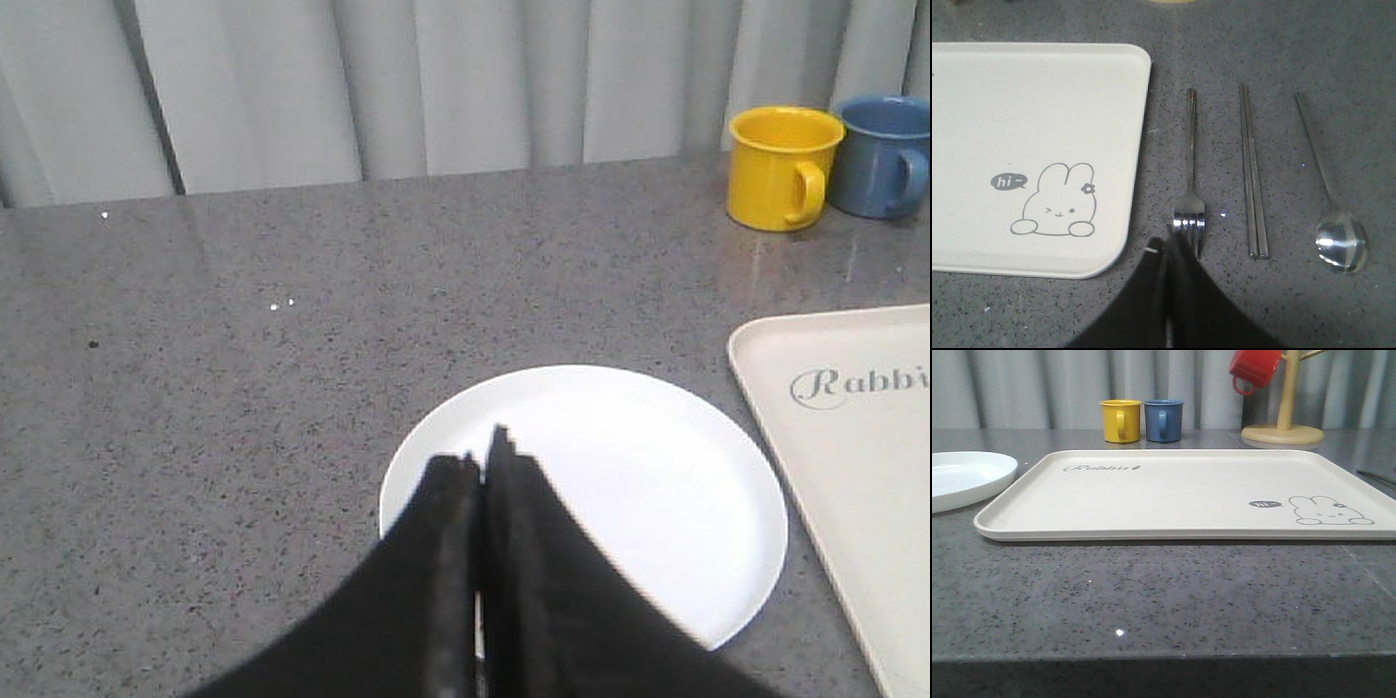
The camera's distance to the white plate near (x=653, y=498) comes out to 40.6 cm.
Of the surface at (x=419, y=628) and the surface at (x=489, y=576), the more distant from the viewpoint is the surface at (x=489, y=576).
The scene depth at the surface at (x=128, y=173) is 70.3 cm.
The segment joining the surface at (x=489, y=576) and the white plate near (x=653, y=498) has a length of 31.8 cm.
